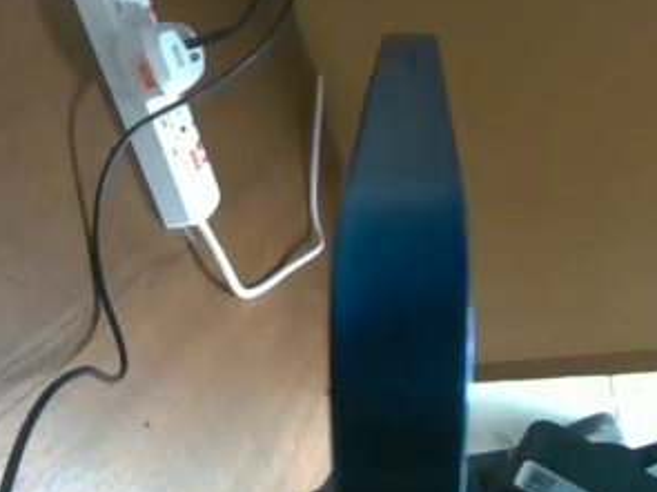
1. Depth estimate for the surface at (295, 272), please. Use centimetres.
79.3 centimetres
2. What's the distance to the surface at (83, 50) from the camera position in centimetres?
53.5 centimetres
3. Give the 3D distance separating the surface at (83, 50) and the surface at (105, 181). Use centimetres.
9.4 centimetres
